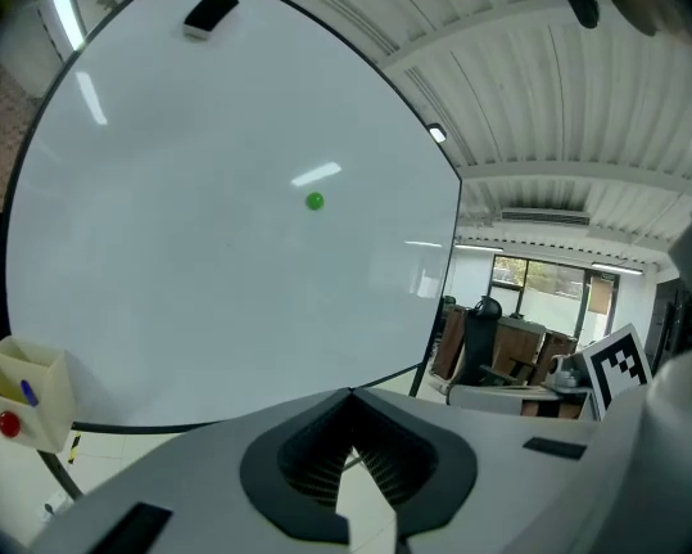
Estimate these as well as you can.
Estimate the distance between the camera and the point at (390, 112). Answer in a sentence.
I'd estimate 0.444 meters.
Estimate the real-world distance between the point at (473, 148) and the point at (375, 214). Answer in a sentence.
The distance is about 2.517 meters.
How far does the camera sit from the point at (297, 329)? Answer in a sentence.
It's 0.366 meters away.
What is the Euclidean distance between the point at (190, 289) and the point at (390, 112)? Answer in a sentence.
I'd say 0.616 meters.
The point at (190, 289) — depth? Answer in a sentence.
The depth is 0.239 meters.
